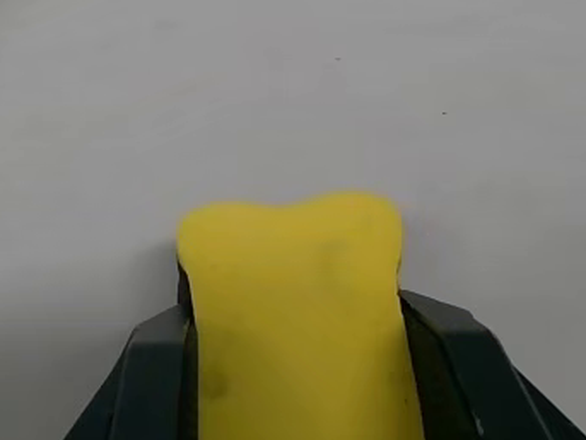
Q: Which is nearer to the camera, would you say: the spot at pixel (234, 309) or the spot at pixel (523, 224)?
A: The spot at pixel (234, 309) is closer to the camera.
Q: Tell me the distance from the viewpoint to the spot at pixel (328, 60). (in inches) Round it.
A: About 6 inches.
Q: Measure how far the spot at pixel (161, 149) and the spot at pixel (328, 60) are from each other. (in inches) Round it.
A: 2 inches or so.
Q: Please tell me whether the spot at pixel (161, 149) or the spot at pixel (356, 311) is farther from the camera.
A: The farther one is the spot at pixel (161, 149).
